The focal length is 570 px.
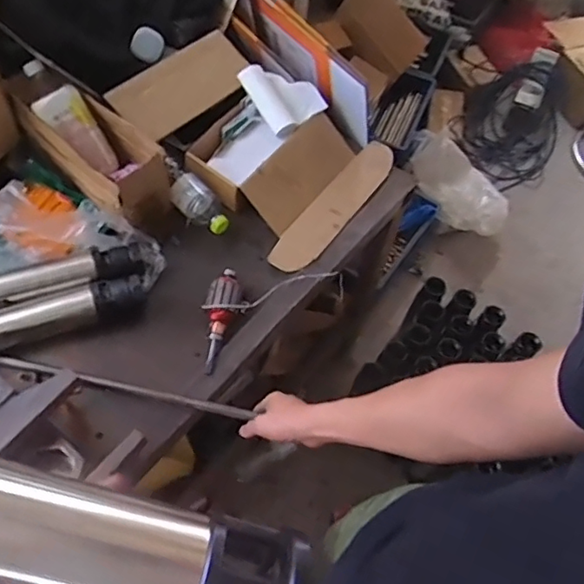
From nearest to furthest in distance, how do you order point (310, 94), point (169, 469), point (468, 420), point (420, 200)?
point (468, 420), point (310, 94), point (169, 469), point (420, 200)

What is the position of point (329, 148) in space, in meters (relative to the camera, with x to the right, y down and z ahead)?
(0.073, -0.282, 1.130)

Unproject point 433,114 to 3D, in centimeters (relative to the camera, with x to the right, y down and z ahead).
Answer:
(58.2, -73.0, 238.6)

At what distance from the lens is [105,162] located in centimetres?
99.4

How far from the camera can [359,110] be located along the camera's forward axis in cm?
110.0

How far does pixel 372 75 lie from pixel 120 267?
1.458 metres

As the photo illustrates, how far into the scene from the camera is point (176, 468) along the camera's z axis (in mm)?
1346

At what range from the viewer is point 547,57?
100.07 inches

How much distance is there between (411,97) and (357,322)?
1183mm

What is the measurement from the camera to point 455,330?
142.8 centimetres

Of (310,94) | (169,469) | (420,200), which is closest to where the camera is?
(310,94)

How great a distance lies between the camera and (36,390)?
2.209 feet

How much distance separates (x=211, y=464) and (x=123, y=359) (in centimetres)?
68.3

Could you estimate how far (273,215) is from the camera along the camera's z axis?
3.384 feet

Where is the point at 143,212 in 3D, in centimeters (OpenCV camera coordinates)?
(-25.5, -13.7, 97.2)

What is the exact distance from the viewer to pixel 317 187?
1081 millimetres

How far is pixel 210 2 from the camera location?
3.720 ft

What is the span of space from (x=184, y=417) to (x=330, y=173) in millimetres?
551

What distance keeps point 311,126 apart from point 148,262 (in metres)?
0.413

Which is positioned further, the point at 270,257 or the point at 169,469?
the point at 169,469

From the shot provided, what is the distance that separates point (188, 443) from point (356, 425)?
837 millimetres

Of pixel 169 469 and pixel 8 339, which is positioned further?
pixel 169 469

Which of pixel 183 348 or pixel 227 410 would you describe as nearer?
pixel 227 410
